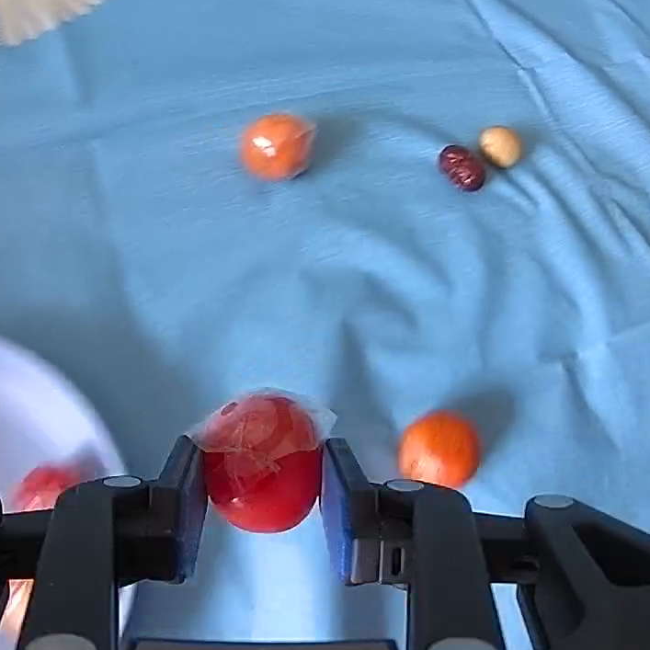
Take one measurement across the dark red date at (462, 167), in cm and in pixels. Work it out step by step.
Actual size ≈ 3.3 cm
Endpoints: (443, 148), (482, 187)
Apparent size = sqrt((482 - 443)^2 + (187 - 148)^2) = 55 px
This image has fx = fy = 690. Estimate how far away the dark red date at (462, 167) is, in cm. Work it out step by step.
Depth = focal length * actual size / apparent size = 690 * 3.3 / 55 = 41.4 cm
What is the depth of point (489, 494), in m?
0.296
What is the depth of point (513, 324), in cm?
34.8
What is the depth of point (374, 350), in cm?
33.0
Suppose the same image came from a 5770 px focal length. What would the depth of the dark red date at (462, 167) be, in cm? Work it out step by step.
Depth = focal length * actual size / apparent size = 5770 * 3.3 / 55 = 346.2 cm
